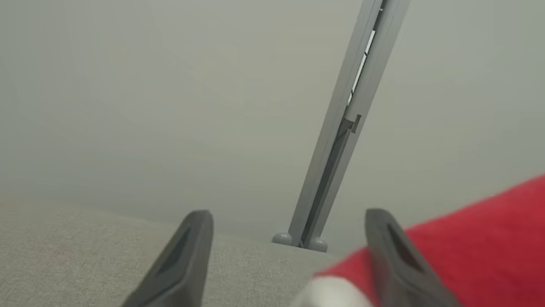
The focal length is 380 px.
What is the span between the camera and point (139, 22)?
2.039 ft

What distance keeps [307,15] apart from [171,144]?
31.1cm

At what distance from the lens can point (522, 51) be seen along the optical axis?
665 mm

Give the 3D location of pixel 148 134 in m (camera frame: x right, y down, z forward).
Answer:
(-0.211, -0.031, 0.675)

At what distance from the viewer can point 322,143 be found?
70.0 cm

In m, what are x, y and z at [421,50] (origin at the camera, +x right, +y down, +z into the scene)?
(0.254, -0.176, 0.663)

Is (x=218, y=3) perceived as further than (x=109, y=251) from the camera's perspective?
Yes

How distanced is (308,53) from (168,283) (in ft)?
1.990

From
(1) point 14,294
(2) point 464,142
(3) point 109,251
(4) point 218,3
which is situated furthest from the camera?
(2) point 464,142

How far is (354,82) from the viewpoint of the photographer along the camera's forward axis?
0.672 metres

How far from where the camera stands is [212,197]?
2.350 feet

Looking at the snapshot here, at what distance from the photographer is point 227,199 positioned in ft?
2.362

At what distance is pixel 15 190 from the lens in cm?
69.1

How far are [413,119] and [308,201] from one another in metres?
0.248

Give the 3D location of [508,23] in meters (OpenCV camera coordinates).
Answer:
(0.402, -0.223, 0.651)

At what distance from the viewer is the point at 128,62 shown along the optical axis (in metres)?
0.638

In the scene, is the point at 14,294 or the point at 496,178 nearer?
the point at 14,294

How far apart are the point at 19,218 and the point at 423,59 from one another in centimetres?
62.5

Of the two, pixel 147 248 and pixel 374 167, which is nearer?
pixel 147 248

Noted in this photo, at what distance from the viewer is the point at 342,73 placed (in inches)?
26.09

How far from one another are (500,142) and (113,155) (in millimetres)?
708

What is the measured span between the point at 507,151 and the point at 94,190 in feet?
2.541

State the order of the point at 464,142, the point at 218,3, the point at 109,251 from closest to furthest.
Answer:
the point at 109,251
the point at 218,3
the point at 464,142
